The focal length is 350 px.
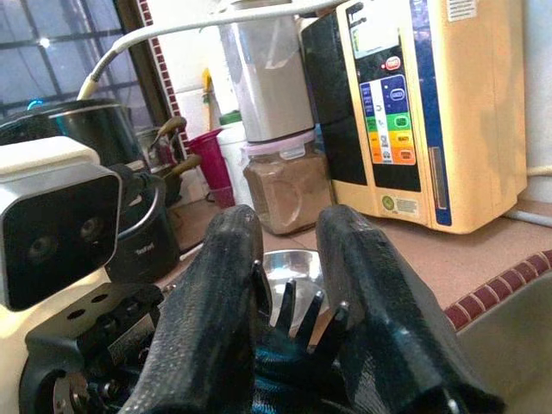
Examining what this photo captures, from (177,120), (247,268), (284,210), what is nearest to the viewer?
(247,268)

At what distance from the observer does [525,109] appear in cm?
41.4

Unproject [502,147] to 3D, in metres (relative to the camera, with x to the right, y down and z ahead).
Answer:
(0.246, -0.060, 0.367)

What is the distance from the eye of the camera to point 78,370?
4.08 inches

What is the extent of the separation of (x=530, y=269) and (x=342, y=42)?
320 mm

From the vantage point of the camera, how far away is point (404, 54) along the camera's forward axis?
34.7cm

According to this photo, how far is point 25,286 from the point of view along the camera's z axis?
0.348 feet

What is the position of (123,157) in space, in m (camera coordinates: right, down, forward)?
(-0.210, -0.062, 0.470)

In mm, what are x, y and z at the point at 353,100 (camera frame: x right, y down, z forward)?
(98, -129, 431)

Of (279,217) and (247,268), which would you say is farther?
(279,217)

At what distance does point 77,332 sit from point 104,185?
0.049 meters

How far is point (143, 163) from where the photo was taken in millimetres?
498

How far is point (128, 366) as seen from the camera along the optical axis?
11.6 centimetres

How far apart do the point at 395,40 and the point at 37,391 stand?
389mm

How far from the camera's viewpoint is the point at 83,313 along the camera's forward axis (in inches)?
4.74

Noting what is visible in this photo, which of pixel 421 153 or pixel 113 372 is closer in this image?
pixel 113 372

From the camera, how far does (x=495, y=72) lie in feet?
1.132

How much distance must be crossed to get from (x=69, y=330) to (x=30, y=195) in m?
0.045

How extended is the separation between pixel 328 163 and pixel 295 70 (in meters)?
0.149

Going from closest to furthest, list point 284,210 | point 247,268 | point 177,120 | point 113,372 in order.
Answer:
point 247,268 < point 113,372 < point 284,210 < point 177,120

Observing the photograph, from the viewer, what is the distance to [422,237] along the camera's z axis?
0.420m

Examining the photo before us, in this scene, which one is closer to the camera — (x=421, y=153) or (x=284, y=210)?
(x=421, y=153)

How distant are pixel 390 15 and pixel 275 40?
0.644 feet
